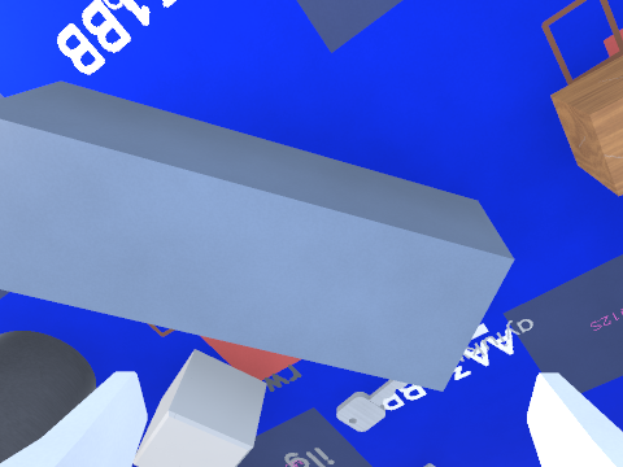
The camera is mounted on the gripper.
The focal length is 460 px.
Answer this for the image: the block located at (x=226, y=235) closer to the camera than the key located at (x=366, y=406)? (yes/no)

Yes

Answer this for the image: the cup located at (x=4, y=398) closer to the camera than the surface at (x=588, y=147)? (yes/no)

No

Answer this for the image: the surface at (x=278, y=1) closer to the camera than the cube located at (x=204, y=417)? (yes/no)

Yes

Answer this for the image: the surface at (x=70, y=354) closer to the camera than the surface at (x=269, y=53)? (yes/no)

No

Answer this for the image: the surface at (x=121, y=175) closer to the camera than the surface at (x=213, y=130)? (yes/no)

Yes

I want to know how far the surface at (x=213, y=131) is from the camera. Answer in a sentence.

It's about 16.6 centimeters away.

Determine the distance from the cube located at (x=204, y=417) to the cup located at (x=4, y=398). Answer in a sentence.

They're about 7.6 centimeters apart.

